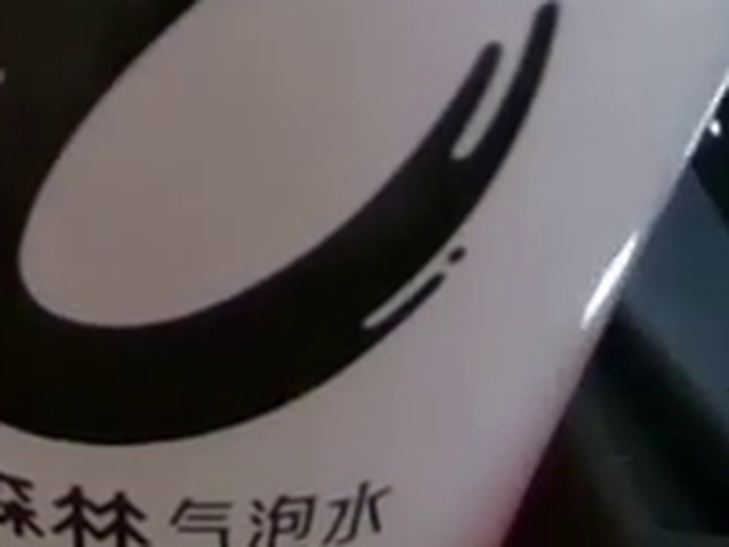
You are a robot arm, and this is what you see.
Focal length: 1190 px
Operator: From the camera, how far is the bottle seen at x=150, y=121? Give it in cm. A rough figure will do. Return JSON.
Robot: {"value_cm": 6}
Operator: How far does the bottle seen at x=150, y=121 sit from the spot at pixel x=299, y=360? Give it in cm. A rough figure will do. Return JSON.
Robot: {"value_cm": 2}
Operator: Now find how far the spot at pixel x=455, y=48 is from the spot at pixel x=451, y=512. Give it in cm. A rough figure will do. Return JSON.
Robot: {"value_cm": 4}
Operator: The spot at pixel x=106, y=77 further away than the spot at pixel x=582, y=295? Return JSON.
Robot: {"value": false}
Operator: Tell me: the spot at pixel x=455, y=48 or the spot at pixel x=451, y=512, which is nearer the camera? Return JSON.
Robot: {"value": "spot at pixel x=455, y=48"}
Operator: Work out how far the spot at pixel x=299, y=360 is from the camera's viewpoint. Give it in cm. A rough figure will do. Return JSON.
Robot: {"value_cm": 7}
